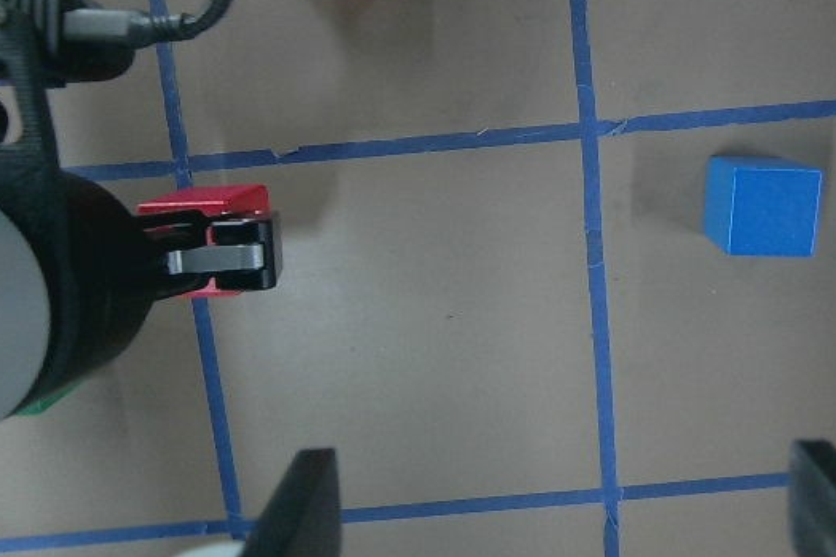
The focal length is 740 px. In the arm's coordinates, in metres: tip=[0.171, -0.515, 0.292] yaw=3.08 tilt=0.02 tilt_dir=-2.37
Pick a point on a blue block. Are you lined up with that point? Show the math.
Blue block: at (761, 213)
Where the gripper would land: (520, 239)
Offset right in the image: about 0.130 m
Offset up in the image: about 0.020 m
Image right, in the arm's axes = (cos(yaw), sin(yaw)) = (cos(3.08), sin(3.08)) = (-0.998, 0.062)
Image up, in the arm's axes = (-sin(yaw), cos(yaw)) = (-0.062, -0.998)
Move = offset right * image right + offset up * image up = 0.130 * (-0.998, 0.062) + 0.020 * (-0.062, -0.998) = (-0.131, -0.012) m
New position = tip + move = (0.171, -0.515) + (-0.131, -0.012) = (0.040, -0.527) m
Length of the move = sqrt((-0.131)^2 + (-0.012)^2) = 0.132 m
Lined up (within 0.02 m)? 0.132 >= 0.02, so no
